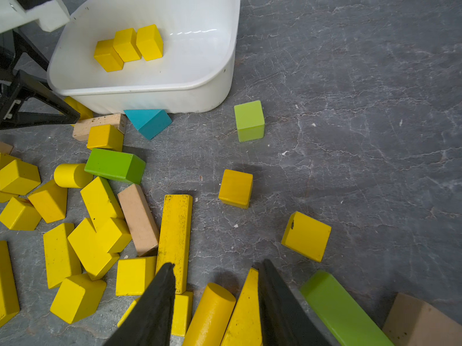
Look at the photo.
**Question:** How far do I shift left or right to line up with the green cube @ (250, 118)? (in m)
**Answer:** right: 0.038m

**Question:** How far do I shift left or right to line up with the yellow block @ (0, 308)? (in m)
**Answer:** left: 0.240m

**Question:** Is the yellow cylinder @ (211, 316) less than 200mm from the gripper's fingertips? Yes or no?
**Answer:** yes

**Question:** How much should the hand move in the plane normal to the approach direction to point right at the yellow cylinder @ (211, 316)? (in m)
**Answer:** left: 0.003m; down: 0.094m

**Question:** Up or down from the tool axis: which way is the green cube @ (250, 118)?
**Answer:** up

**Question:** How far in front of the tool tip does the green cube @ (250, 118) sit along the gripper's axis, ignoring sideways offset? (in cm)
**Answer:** ~15.2cm

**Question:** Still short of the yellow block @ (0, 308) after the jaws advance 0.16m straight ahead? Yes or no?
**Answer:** no

